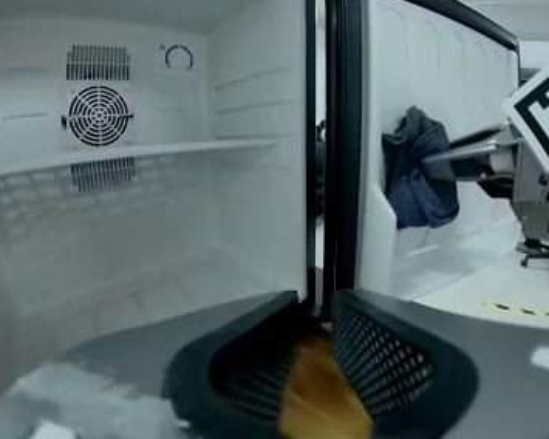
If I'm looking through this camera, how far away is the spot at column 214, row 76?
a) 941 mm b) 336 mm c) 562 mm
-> b)
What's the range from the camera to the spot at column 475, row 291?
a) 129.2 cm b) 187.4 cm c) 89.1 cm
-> a)
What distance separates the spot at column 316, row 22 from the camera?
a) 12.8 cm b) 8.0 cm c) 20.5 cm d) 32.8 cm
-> c)
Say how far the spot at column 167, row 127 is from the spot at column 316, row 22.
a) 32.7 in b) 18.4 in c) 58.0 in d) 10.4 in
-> d)
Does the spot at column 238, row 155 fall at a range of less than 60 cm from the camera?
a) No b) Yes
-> b)
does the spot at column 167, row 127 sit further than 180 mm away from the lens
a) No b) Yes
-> b)
